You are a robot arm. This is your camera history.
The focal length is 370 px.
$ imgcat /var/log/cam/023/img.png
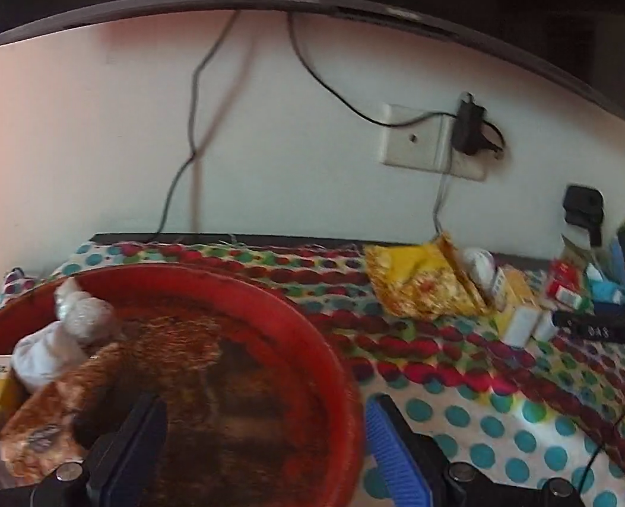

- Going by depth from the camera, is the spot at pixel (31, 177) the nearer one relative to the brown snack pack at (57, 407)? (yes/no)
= no
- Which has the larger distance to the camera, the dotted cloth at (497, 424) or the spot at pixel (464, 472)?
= dotted cloth at (497, 424)
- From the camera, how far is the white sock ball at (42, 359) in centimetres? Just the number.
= 20.5
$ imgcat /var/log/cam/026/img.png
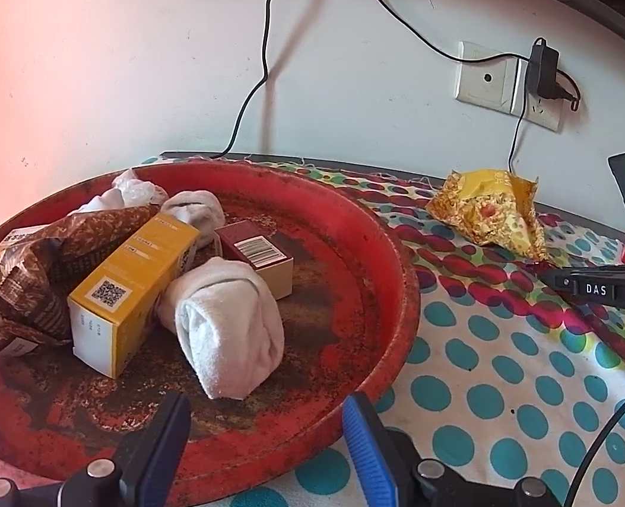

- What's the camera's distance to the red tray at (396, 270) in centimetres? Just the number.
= 22.3
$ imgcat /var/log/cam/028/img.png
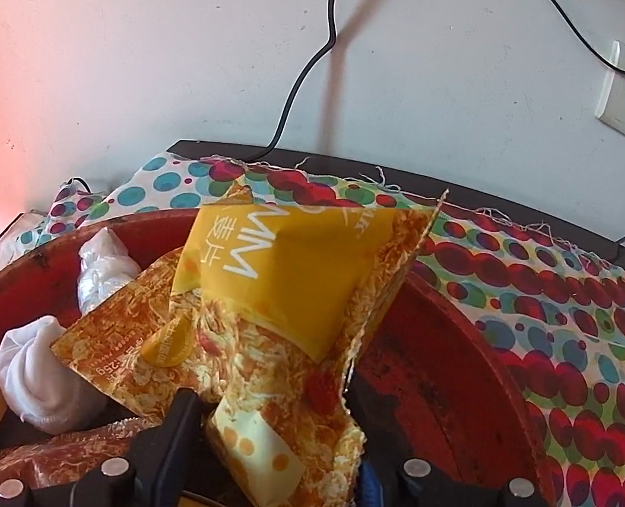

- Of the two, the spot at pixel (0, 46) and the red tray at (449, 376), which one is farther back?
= spot at pixel (0, 46)
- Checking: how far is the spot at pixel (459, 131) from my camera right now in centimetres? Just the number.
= 31.1
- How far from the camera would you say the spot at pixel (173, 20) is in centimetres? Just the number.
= 28.4
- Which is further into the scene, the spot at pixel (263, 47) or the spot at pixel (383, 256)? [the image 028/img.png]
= spot at pixel (263, 47)
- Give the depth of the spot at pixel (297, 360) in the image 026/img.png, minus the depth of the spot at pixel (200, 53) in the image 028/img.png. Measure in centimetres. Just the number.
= -11.0
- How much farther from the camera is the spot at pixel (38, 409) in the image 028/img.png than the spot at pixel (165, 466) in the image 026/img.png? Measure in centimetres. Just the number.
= 3.1
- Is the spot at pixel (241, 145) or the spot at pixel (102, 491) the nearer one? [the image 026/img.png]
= spot at pixel (102, 491)
